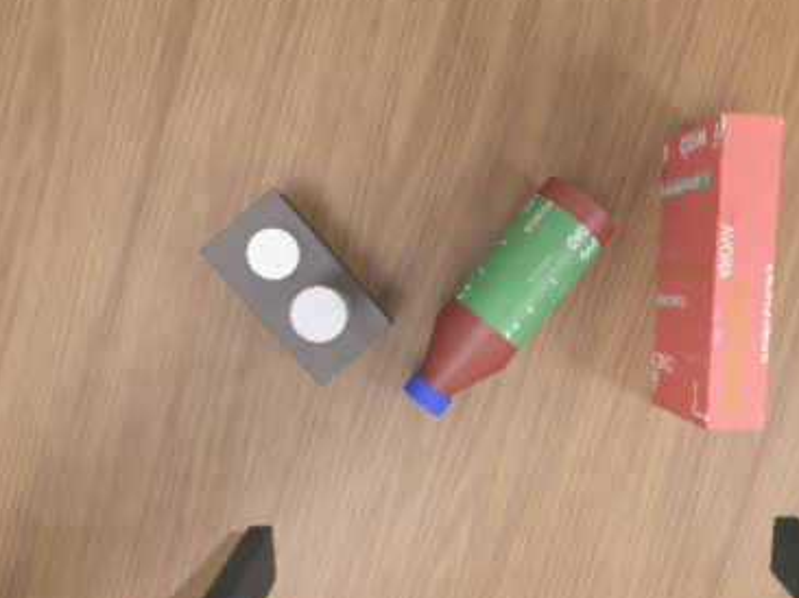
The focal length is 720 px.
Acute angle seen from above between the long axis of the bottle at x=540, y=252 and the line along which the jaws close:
50 degrees
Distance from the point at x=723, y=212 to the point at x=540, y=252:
105 mm
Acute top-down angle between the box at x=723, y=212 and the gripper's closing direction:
88 degrees
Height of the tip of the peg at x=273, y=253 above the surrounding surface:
7 mm
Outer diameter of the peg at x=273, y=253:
28 mm
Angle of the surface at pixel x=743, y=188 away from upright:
90 degrees
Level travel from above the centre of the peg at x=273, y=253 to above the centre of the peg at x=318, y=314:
42 mm
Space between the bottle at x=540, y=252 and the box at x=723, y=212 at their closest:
41 mm
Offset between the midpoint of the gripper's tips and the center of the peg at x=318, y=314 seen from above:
75 mm
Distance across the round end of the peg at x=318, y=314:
28 mm
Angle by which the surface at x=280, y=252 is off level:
1 degree
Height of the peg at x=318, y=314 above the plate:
51 mm
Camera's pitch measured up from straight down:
2 degrees
